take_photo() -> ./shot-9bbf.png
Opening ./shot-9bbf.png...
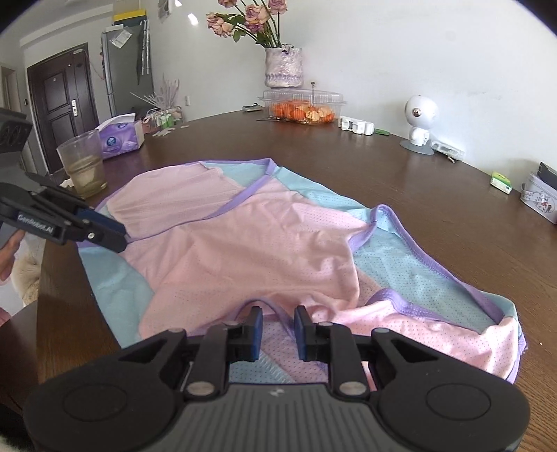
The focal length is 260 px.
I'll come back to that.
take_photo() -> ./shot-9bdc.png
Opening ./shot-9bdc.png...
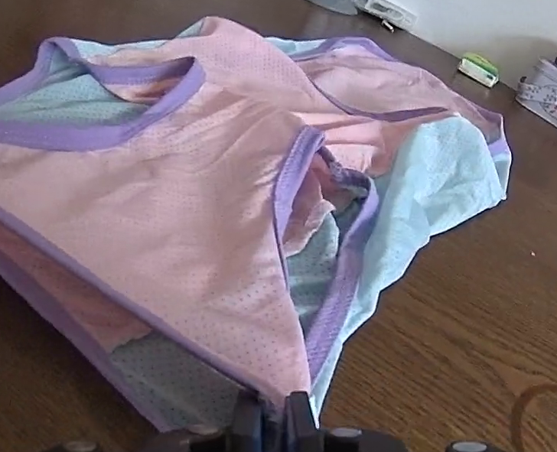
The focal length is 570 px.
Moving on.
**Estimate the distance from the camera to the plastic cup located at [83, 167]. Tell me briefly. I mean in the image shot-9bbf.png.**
Somewhere near 0.348 m.

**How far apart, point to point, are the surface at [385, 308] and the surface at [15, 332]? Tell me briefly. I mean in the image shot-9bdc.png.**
Straight line: 0.152 m.

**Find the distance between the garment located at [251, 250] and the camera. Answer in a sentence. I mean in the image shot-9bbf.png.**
I'd estimate 0.236 m.

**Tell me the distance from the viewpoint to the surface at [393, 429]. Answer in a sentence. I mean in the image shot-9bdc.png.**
Its depth is about 0.189 m.

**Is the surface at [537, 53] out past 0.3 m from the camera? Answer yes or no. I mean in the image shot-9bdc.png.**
Yes.

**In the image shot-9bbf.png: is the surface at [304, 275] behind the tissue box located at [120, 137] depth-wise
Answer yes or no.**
No.

